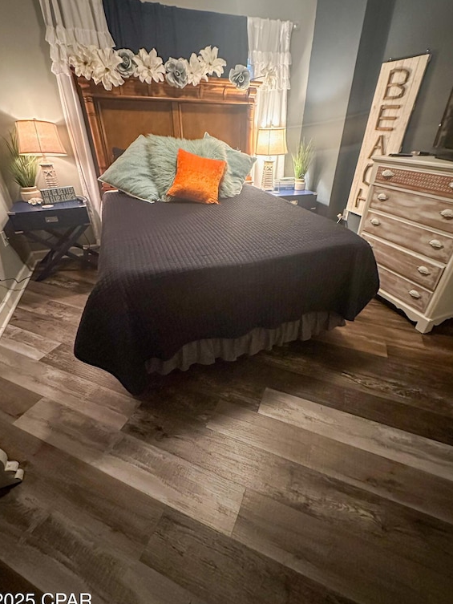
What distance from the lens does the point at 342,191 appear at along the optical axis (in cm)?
299

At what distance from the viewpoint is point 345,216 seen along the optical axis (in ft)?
10.0

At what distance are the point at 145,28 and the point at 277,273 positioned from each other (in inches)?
104

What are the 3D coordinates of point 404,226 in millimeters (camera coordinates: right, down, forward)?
(1288, -548, 1860)

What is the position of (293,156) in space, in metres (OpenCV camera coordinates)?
(0.84, -1.81, 3.20)

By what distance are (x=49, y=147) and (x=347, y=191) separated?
300 centimetres

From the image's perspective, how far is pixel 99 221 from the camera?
2932 millimetres

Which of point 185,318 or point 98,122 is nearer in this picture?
point 185,318

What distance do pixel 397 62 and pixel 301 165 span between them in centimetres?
115

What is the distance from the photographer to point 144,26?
7.38ft

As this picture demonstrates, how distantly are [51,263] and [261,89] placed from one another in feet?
9.25

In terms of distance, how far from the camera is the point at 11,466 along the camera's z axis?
3.64ft

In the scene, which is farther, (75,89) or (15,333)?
(75,89)

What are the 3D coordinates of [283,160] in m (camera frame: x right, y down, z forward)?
(0.71, -1.76, 3.17)

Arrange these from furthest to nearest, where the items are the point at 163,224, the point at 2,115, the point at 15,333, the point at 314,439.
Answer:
the point at 2,115
the point at 15,333
the point at 163,224
the point at 314,439

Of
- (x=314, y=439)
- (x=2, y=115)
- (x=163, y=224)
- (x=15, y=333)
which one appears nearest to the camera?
(x=314, y=439)

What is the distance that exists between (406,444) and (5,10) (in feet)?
13.0

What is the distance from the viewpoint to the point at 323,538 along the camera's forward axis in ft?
3.22

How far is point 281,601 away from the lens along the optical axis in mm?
864

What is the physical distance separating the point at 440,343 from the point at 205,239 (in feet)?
5.64

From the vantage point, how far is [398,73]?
2.16 meters

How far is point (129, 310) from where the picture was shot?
115 cm
